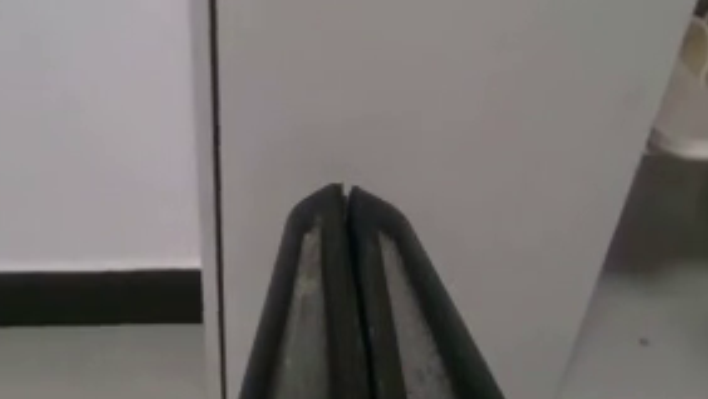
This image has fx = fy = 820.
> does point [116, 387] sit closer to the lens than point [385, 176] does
no
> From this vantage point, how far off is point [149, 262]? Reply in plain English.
From where the picture was taken, point [149, 262] is about 34.9 inches away.
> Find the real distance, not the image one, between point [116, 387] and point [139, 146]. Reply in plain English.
The real-world distance between point [116, 387] and point [139, 146] is approximately 10.3 inches.
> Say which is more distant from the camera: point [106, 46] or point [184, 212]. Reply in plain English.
Ranking point [106, 46] and point [184, 212] by depth, the farther comes out as point [184, 212].
